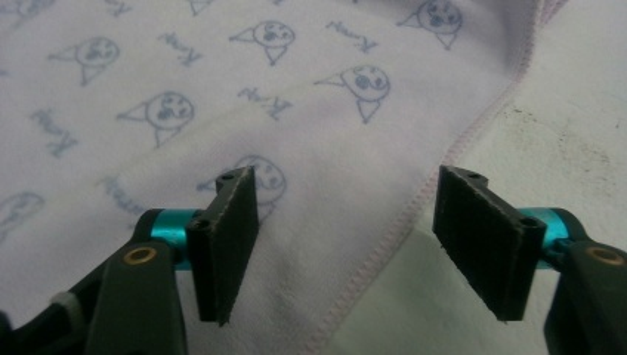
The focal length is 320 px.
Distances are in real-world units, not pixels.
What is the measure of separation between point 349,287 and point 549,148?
99mm

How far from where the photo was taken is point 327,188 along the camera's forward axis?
103mm

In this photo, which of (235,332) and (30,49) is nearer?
(235,332)

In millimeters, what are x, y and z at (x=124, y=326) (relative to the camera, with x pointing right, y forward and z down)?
(-29, 49, 23)

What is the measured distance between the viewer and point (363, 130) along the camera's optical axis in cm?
11.5

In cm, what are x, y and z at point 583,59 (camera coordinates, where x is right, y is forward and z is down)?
(12.5, 14.8, -5.4)

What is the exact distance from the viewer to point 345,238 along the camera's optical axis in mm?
93

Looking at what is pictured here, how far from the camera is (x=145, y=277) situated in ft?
0.20

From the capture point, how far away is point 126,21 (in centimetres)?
17.0

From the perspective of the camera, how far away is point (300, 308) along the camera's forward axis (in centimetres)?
8.6

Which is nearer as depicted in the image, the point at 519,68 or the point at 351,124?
the point at 351,124

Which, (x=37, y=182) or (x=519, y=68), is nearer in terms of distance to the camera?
(x=37, y=182)

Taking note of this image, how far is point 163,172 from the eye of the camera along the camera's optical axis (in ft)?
0.37

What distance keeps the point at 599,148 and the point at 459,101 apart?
55 mm

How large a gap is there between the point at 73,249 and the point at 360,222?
0.288ft

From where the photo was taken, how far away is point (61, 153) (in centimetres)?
12.3

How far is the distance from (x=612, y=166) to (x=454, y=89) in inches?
2.54

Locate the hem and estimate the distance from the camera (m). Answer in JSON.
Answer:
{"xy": [413, 215], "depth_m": 0.094}
